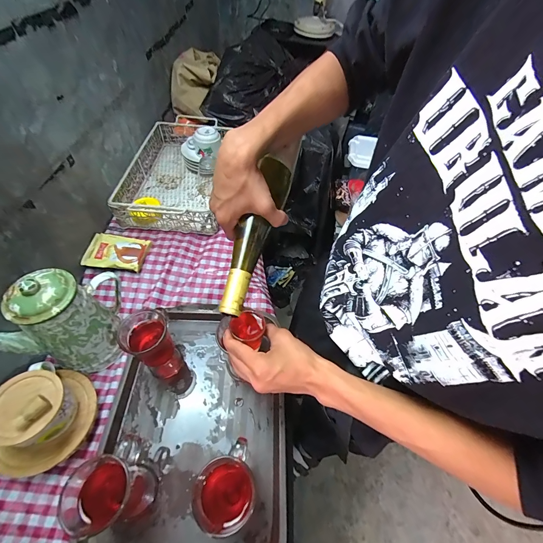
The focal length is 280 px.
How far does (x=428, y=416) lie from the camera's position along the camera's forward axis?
11.18 inches

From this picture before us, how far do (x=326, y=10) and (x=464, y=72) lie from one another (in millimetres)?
1523

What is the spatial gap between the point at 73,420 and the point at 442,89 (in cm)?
64.0

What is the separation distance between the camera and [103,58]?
0.638 metres

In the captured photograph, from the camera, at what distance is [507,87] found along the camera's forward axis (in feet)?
0.569

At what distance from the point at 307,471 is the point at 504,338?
1047 mm

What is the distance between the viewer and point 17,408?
0.396 metres

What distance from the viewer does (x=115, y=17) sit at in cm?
67.3

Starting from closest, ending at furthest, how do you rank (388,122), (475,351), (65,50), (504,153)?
(504,153), (475,351), (388,122), (65,50)

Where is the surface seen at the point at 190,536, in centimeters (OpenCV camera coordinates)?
(-11.7, 38.5, 40.4)

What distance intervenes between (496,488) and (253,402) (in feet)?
1.188

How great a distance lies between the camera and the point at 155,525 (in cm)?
41.2

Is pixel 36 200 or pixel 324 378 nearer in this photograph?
pixel 324 378

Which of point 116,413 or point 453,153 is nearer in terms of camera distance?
point 453,153

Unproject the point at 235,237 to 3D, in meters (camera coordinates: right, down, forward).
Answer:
(-0.051, -0.047, 0.390)

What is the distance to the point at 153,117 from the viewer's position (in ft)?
2.978

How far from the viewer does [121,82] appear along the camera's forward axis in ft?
2.356

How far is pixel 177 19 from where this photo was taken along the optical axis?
1050 mm

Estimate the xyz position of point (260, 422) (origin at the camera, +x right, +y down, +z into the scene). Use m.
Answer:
(-0.019, 0.271, 0.500)

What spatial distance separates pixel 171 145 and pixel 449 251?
3.099ft

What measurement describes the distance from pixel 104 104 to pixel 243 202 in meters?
0.561

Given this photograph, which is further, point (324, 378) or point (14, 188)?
point (14, 188)

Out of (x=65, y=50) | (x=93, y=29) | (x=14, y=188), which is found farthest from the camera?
(x=93, y=29)
